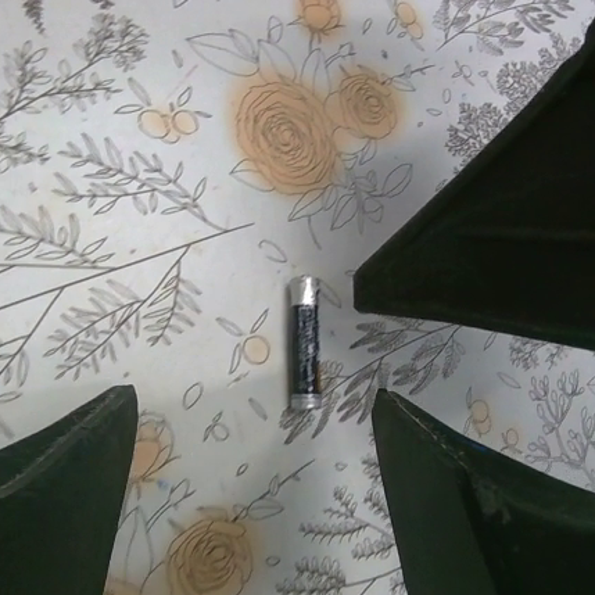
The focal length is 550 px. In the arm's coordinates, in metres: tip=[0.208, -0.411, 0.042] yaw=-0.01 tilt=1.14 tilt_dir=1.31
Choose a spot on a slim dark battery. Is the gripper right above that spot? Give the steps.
Slim dark battery: at (305, 395)
Spot straight below the gripper: (225, 407)
Offset right in the image ≈ 0.026 m
Offset up in the image ≈ 0.005 m
Image right, in the arm's axes = (cos(yaw), sin(yaw)) = (cos(-0.01), sin(-0.01)) = (1.000, -0.010)
Image up, in the arm's axes = (-sin(yaw), cos(yaw)) = (0.010, 1.000)
Move = offset right × image right + offset up × image up = 0.026 × (1.000, -0.010) + 0.005 × (0.010, 1.000) = (0.026, 0.005) m
Goal = tip + move = (0.208, -0.411) + (0.026, 0.005) = (0.234, -0.406) m
Distance to move = √(0.026² + 0.005²) = 0.026 m
Lined up (within 0.02 m)? 0.026 ≥ 0.02, so no
